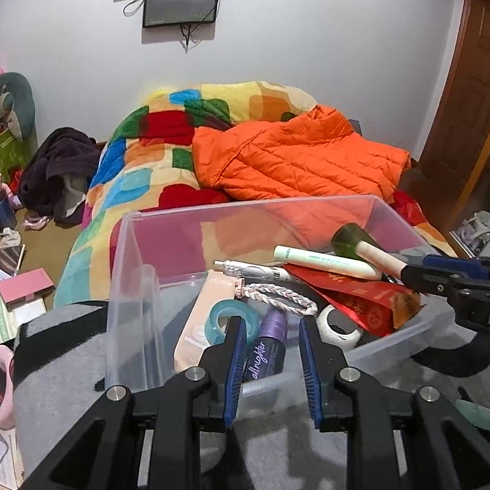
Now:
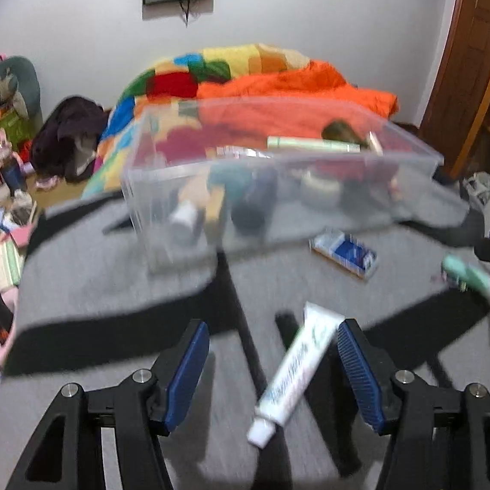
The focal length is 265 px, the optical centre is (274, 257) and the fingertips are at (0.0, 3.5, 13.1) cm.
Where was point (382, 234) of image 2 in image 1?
[395, 380]
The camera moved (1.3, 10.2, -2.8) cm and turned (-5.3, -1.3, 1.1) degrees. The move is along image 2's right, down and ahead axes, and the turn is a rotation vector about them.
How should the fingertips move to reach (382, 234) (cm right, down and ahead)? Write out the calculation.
In image 1: (395, 380)
Lens distortion: too large to triangulate
Depth ≈ 22.0 cm
Right of the camera ≈ 9.6 cm
Down from the camera ≈ -2.0 cm
Offset = (right, down, depth) − fingertips = (9.6, -2.0, 22.0) − (0.0, 3.5, 13.1) = (9.6, -5.5, 8.9) cm
Between the fingers? no
